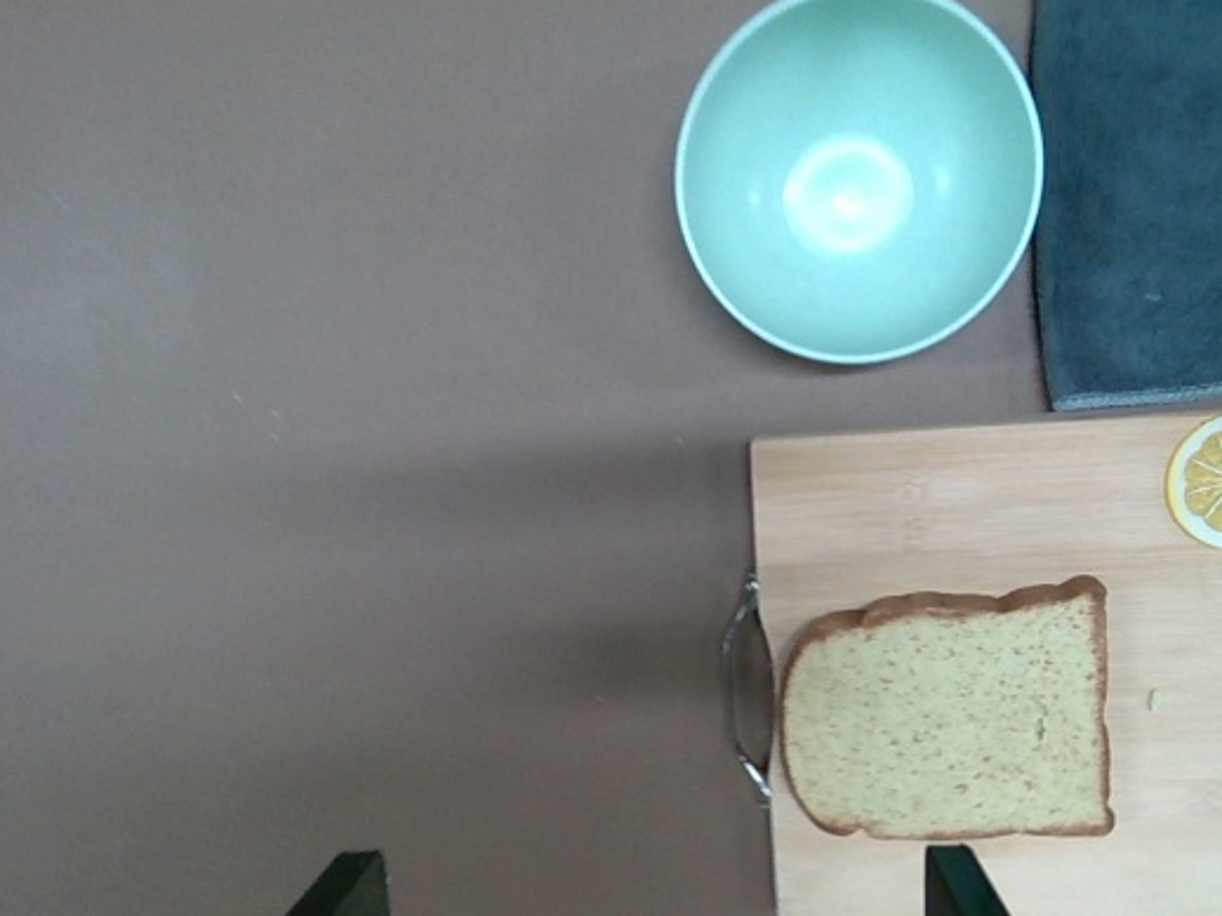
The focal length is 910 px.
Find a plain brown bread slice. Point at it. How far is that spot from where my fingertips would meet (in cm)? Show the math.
Where the fingertips would meet: pixel (658, 860), depth ~ 16.4 cm
Plain brown bread slice: pixel (940, 714), depth ~ 40.0 cm
Ahead = object depth - fingertip depth = 40.0 - 16.4 = 23.6 cm
Right of the fingertips ~ 10.8 cm
Down from the fingertips ~ 2.2 cm
Total distance = sqrt(ahead**2 + right**2 + down**2) = sqrt(23.6**2 + 10.8**2 + 2.2**2) = 26.0 cm
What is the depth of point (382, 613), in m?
0.441
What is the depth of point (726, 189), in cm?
36.3
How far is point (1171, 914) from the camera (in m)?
0.430
